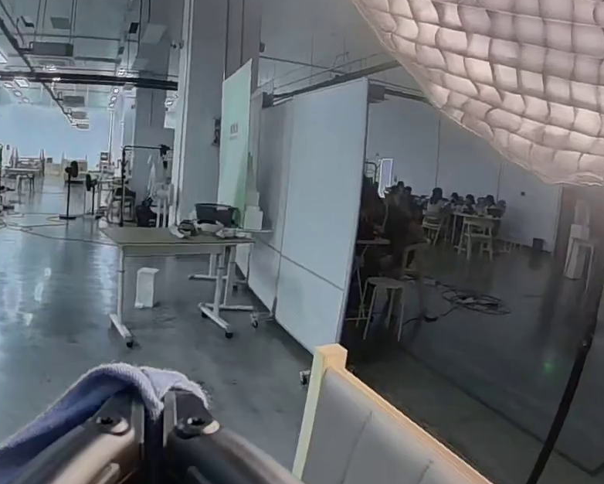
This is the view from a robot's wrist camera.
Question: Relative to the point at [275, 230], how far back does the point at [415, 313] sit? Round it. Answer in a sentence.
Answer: The range offset of the point at [415, 313] beyond the point at [275, 230] is 0.7 m.

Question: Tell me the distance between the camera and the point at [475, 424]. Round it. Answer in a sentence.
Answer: Relative to the camera, the point at [475, 424] sits at a depth of 2.5 m.

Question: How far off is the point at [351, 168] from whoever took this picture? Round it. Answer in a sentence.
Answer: In this image, the depth of the point at [351, 168] is roughly 2.6 m.

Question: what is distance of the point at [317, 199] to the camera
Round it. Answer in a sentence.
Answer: Measured from the camera, the point at [317, 199] is 3.0 m away.

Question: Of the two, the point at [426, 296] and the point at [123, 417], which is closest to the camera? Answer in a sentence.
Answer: Measured from the camera, the closer of the point at [426, 296] and the point at [123, 417] is the point at [123, 417].

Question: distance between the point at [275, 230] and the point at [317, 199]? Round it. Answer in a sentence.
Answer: In the real scene, the point at [275, 230] and the point at [317, 199] are separated by 0.8 m, point to point.

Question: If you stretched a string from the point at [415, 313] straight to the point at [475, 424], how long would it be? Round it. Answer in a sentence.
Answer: In the real scene, the point at [415, 313] and the point at [475, 424] are separated by 2.0 m, point to point.

